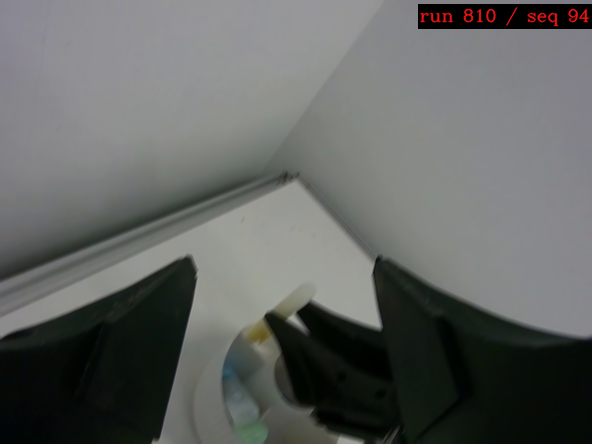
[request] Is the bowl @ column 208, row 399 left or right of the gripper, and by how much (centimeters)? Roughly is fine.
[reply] 8 cm to the left.
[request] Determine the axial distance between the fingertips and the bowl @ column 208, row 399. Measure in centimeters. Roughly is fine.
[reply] Roughly 1 cm.
